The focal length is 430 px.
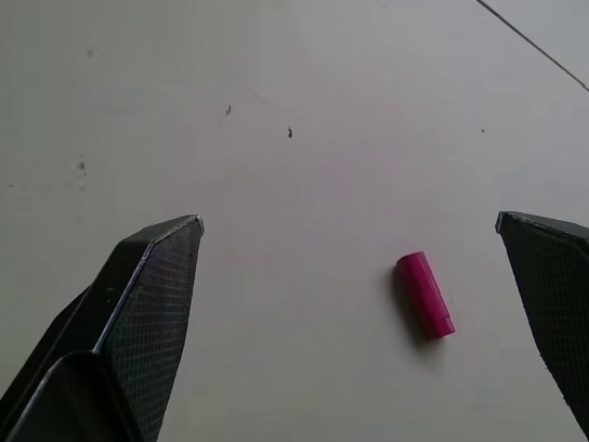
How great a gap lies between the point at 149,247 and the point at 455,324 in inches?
5.29

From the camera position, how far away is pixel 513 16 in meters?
0.28

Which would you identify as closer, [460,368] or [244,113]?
[460,368]

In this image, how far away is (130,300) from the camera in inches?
2.53

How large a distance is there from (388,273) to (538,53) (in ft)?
0.62

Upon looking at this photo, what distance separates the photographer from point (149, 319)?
7.1cm

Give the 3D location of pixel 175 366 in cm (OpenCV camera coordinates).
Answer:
(-2.3, 2.8, 8.3)

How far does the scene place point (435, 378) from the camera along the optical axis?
0.16 m

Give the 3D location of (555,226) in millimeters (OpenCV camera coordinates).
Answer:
(50, 1, 82)

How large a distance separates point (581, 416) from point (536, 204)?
154mm

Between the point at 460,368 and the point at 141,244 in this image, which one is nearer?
the point at 141,244

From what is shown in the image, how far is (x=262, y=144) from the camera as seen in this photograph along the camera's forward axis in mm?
199

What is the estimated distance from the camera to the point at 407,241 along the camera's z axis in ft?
0.61

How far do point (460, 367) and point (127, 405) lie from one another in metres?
0.13

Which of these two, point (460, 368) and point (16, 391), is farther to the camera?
point (460, 368)

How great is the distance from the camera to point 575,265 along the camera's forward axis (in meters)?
0.07

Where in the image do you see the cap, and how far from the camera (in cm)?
(424, 293), 16.1 cm

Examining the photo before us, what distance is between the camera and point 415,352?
164 mm
